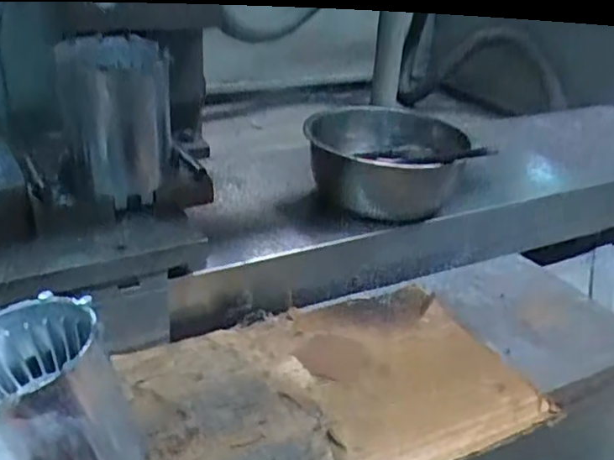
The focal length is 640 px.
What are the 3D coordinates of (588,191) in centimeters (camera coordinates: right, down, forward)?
(35.6, -4.8, 80.2)

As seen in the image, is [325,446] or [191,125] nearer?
[325,446]

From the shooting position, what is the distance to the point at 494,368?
55.0 centimetres

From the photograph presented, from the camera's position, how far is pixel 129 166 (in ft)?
1.822

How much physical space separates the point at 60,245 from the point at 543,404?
410 millimetres

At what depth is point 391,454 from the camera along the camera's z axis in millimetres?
461

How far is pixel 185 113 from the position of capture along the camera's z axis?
109.9 centimetres

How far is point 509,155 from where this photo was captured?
0.844 m

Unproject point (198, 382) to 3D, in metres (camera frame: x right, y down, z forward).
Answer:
(-0.089, 0.126, 0.528)

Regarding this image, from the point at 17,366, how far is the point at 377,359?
0.287 metres

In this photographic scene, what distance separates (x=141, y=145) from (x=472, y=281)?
377 millimetres

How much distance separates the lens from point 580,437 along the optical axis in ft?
3.116

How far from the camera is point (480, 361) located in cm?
55.7

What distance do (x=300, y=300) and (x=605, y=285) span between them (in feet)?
1.316

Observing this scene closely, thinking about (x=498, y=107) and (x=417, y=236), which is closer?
(x=417, y=236)

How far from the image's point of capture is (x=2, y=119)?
40.47 inches

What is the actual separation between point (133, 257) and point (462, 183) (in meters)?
0.352

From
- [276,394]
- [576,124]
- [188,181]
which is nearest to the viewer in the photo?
[276,394]

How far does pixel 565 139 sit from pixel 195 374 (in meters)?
0.667

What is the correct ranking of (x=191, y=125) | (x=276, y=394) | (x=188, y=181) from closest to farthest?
(x=276, y=394), (x=188, y=181), (x=191, y=125)

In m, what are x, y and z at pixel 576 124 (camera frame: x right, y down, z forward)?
(0.423, -0.165, 0.995)

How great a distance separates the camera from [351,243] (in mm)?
649
